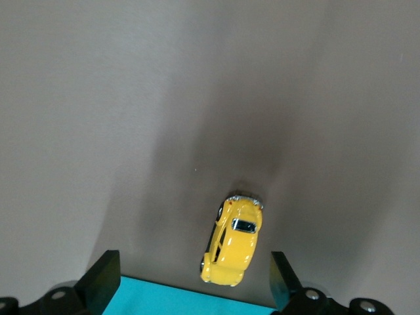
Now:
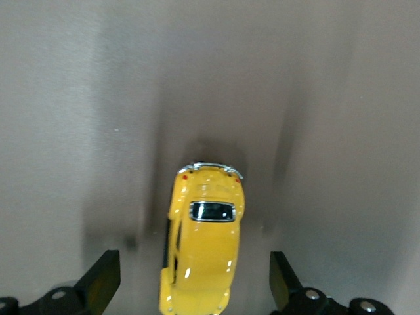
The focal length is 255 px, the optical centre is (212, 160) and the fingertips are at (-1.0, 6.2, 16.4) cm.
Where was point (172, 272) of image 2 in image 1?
[214, 255]
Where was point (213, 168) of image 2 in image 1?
[247, 200]
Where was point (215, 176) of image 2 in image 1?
[247, 205]
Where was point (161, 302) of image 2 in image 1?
[203, 272]
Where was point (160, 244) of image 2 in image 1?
[206, 238]
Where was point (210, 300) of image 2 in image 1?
[232, 276]
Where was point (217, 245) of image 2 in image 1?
[242, 245]
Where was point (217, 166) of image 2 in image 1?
[249, 199]
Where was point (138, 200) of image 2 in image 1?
[199, 210]
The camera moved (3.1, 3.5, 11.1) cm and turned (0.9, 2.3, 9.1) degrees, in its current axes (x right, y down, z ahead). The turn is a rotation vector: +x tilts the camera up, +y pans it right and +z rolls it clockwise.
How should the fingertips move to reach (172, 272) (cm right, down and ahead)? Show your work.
Same point in image 1: (214, 255)
Lens distortion: small
Without the rotation = (214, 255) rotated by (-0.9, -2.3, -9.1) degrees = (219, 259)
Disparity in x = 219 - 172 = 47 px
Pixels from centre = 219 - 212 = 7 px
Depth = (focal length · move right - pixels from centre · move ahead) / disparity = (255 · 3.1 - 7 · 11.1) / 47 = (790.5 - 77.7) / 47 = 712.8 / 47 = 15.2 cm
Right of the camera = (x - centre x) · depth / focal length = (172 - 212) · 15.2 / 255 = -2.4 cm
Down from the camera = (y - centre y) · depth / focal length = (272 - 160) · 15.2 / 255 = 6.7 cm
From the fingertips = (right, down, depth) - fingertips = (-2.4, 6.7, 15.2) - (-1.0, 6.2, 16.4) = (-1.4, 0.5, -1.2) cm
If I closed now, would that point be between the fingertips? yes
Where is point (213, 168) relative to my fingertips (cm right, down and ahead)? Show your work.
Same point in image 1: (247, 200)
Lens distortion: small
Without the rotation = (247, 200) rotated by (-0.9, -2.3, -9.1) degrees = (243, 199)
Disparity in y = 199 - 168 = 31 px
Pixels from centre = 199 - 160 = 39 px
Depth = (focal length · move down - pixels from centre · move ahead) / disparity = (255 · 3.5 - 39 · 11.1) / 31 = (892.5 - 432.9) / 31 = 459.6 / 31 = 14.8 cm
Right of the camera = (x - centre x) · depth / focal length = (213 - 212) · 14.8 / 255 = 0.1 cm
Down from the camera = (y - centre y) · depth / focal length = (168 - 160) · 14.8 / 255 = 0.5 cm
From the fingertips = (right, down, depth) - fingertips = (0.1, 0.5, 14.8) - (-1.0, 6.2, 16.4) = (1.1, -5.7, -1.6) cm
If I closed now, would that point be between the fingertips? no
